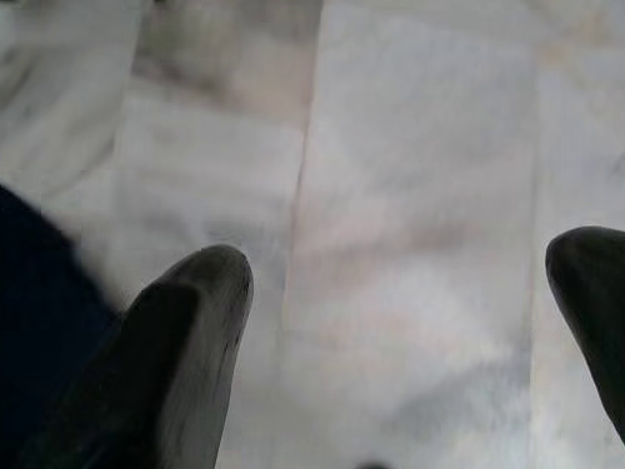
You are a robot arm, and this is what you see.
does the camera sit more than 200 centimetres from the marble floor at <420, 116>
Return JSON. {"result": false}
What's the extra depth of the surface at <78, 140> beyond the surface at <278, 272> (cm)? Return JSON. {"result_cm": 12.3}
Which has the lower depth value, the surface at <498, 379> or the surface at <338, 6>? Return JSON. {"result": "surface at <498, 379>"}
Based on this photo, what's the distance between the surface at <498, 379> and the marble floor at <420, 116> (cm)? Return JSON. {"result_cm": 36.9}
Distance of the surface at <508, 257> from the lens (cm)? Return JSON. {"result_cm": 66.5}
Find the depth of the surface at <331, 240>. (Unit: cm) Return JSON. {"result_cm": 69.7}
